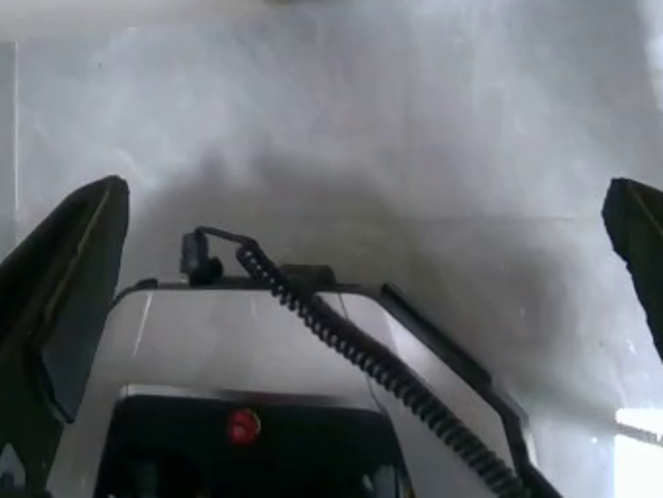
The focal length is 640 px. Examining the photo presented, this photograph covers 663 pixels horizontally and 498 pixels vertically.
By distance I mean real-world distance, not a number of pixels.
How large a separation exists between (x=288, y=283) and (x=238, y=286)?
0.05 meters

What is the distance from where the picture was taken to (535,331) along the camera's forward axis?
712 mm

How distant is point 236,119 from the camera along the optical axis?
0.79m

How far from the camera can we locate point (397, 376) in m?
0.51

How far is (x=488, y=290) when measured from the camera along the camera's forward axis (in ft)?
2.37

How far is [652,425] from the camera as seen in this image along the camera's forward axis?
69.1cm

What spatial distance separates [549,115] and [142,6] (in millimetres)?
443

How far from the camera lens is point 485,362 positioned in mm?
730

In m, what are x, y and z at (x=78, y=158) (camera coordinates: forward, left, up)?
(0.859, 0.342, 0.123)

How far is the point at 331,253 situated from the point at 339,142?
0.436ft

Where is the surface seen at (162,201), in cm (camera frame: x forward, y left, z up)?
(82.9, 21.9, 6.3)

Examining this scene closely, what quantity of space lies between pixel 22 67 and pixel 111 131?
0.17m

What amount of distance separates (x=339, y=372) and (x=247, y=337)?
3.24 inches

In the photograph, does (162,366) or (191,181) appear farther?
(191,181)

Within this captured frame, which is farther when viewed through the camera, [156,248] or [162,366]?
[156,248]

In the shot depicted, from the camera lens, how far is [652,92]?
657 millimetres

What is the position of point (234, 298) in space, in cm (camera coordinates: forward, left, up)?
(54.2, 8.1, -4.1)

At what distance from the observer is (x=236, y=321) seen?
544 millimetres

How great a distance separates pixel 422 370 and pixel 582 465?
30.8 cm

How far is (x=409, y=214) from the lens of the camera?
74.1 centimetres
